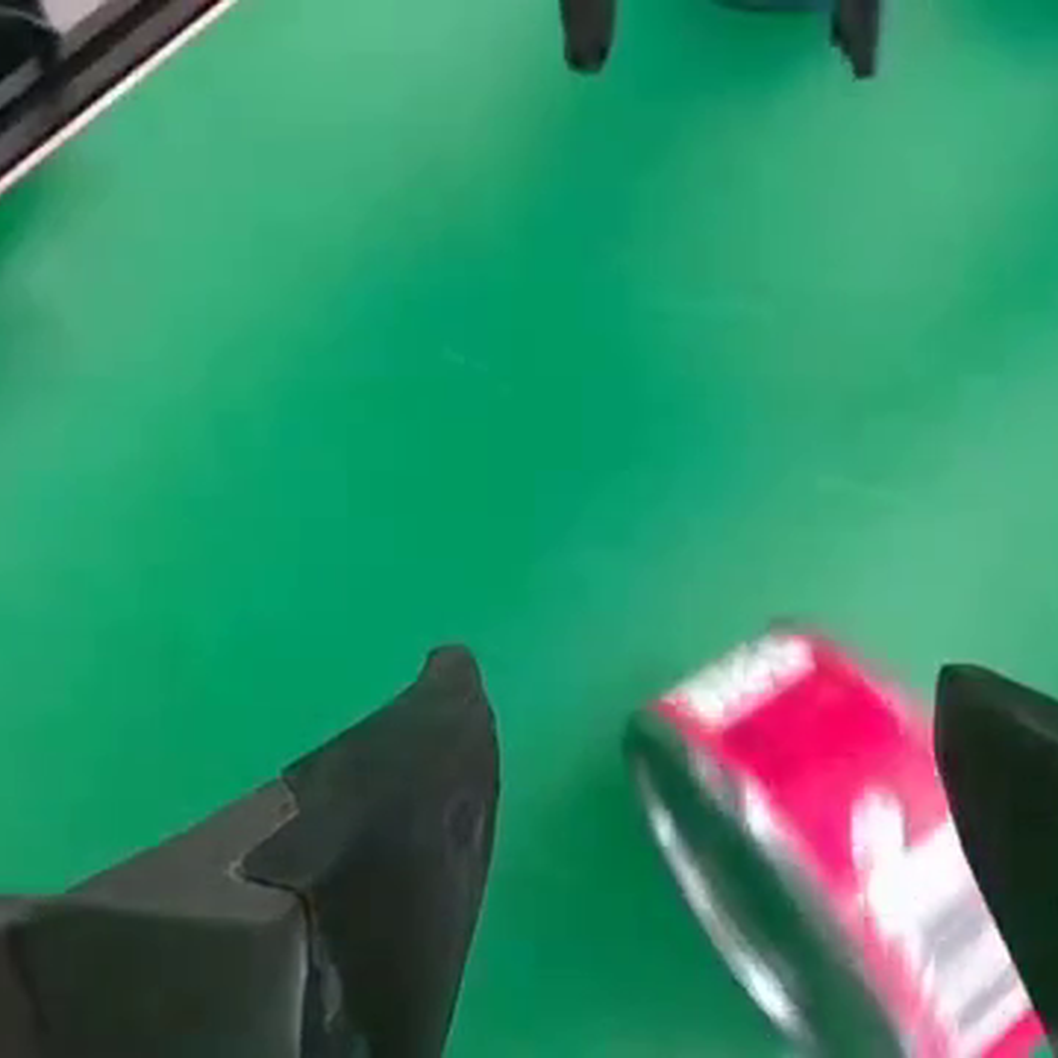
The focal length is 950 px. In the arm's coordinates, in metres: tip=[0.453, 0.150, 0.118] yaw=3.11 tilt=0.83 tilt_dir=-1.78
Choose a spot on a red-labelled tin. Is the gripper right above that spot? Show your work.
Red-labelled tin: pixel (783, 759)
Where the gripper would land: (590, 840)
Error right in the image ≈ 0.021 m
Error up in the image ≈ 0.003 m
Image right, in the arm's axes = (cos(yaw), sin(yaw)) = (cos(3.11), sin(3.11)) = (-1.000, 0.032)
Image up, in the arm's axes = (-sin(yaw), cos(yaw)) = (-0.032, -1.000)
Move = error right × image right + error up × image up = 0.021 × (-1.000, 0.032) + 0.003 × (-0.032, -1.000) = (-0.021, -0.002) m
Goal = tip + move = (0.453, 0.150) + (-0.021, -0.002) = (0.432, 0.148) m
Length of the move = √((-0.021)² + (-0.002)²) = 0.021 m
Lined up (within 0.02 m)? 0.021 ≥ 0.02, so no
